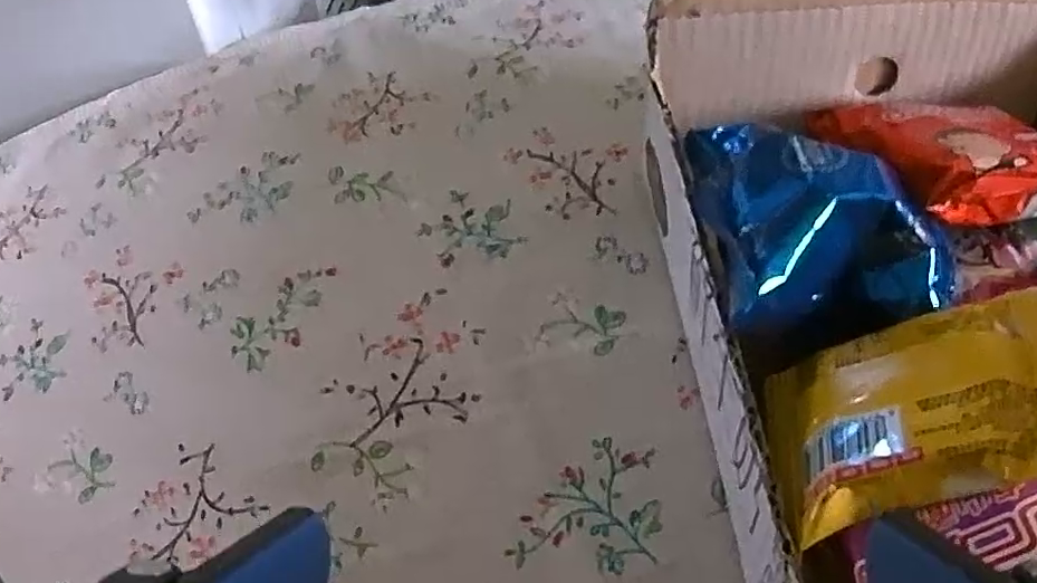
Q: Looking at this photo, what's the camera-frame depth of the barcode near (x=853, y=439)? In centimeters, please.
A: Approx. 19.0 cm
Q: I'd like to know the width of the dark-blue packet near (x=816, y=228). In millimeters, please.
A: Approx. 55 mm
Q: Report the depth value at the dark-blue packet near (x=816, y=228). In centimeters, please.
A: Approx. 20.8 cm
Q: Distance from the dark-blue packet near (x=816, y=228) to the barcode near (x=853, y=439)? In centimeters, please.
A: Approx. 5.5 cm
